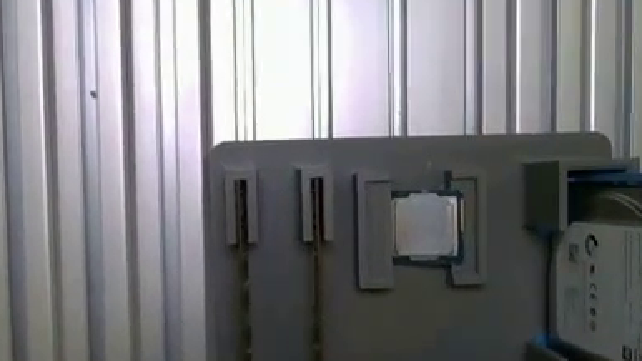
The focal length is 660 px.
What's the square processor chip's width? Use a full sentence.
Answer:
The width across the square processor chip works out to 3.2cm.
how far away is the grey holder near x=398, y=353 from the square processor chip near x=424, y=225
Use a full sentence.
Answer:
The square processor chip and the grey holder sit about 6.7cm from each other.
